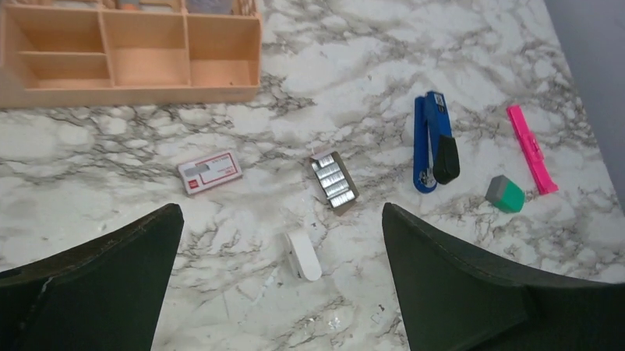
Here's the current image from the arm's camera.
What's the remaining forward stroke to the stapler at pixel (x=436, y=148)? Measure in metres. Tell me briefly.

0.236m forward.

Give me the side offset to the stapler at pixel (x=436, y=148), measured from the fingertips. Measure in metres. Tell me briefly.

About 0.200m to the right, I think.

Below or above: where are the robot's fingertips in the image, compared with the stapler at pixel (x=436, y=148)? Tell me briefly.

The robot's fingertips appear below the stapler at pixel (x=436, y=148) in the image.

